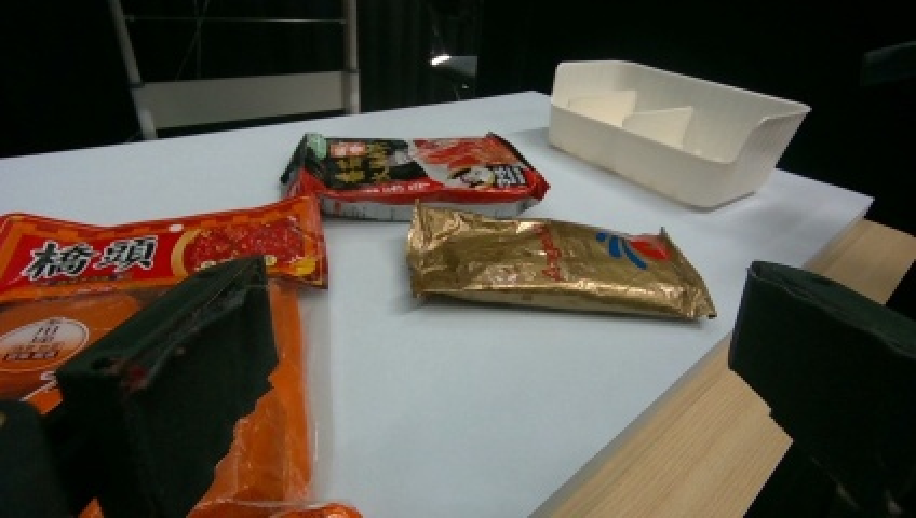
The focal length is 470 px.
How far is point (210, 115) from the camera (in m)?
1.661
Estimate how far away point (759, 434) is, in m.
0.250
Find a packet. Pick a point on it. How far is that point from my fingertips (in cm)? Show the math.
Where the fingertips would meet: at (500, 286), depth ≈ 11.2 cm
Packet: at (543, 264), depth ≈ 29.1 cm
Forward = object depth - fingertip depth = 29.1 - 11.2 = 17.9 cm
Right of the fingertips ≈ 4.3 cm
Down from the fingertips ≈ -0.3 cm
Straight-line distance = √(forward² + right² + down²) = √(17.9² + 4.3² + (-0.3)²) = 18.4 cm
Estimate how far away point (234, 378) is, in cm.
7.3
